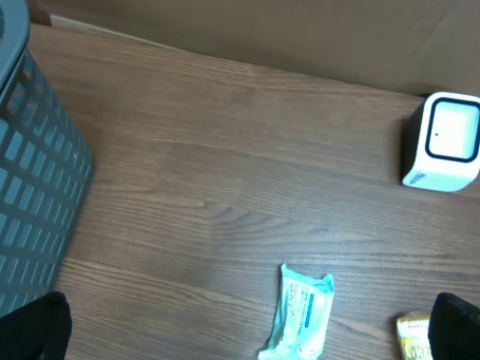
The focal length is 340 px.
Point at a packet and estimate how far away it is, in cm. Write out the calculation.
Position in the image: (292, 352)
Opposite edges: (276, 312), (326, 325)
Size in the image = sqrt((326 - 276)^2 + (325 - 312)^2) = 52 px
Actual size: about 6.6 cm
Depth = focal length * actual size / size in the image = 340 * 6.6 / 52 = 43.2 cm
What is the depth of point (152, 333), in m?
0.461
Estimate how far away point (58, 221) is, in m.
0.424
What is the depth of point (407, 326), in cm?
44.7
